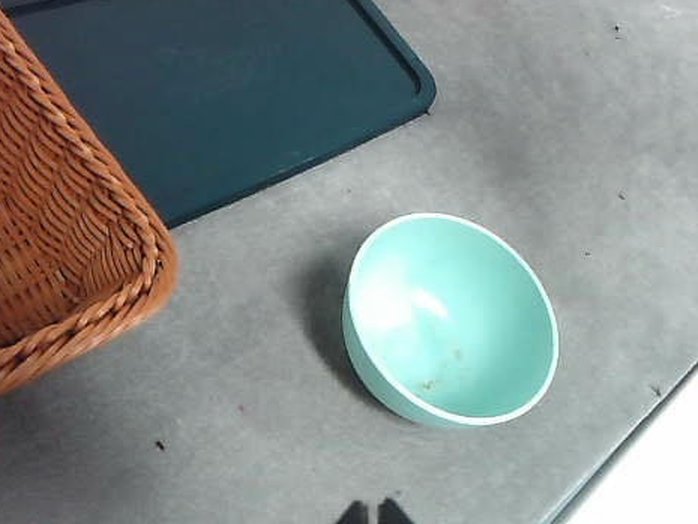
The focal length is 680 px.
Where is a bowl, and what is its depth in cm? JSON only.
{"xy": [452, 317], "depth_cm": 40.6}
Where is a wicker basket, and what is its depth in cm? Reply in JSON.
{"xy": [20, 221], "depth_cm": 32.9}
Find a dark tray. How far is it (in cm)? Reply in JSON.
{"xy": [215, 86], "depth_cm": 41.4}
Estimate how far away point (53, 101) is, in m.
0.299
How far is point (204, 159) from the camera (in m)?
0.390
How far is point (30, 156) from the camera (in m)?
0.312
